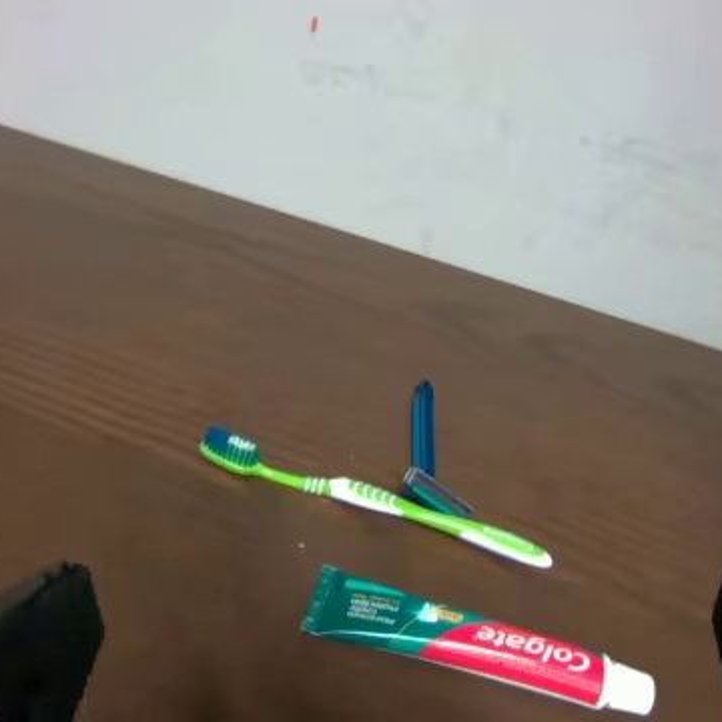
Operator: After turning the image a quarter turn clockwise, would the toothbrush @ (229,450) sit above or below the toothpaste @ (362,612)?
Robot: above
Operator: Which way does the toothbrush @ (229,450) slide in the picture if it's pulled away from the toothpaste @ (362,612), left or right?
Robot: left
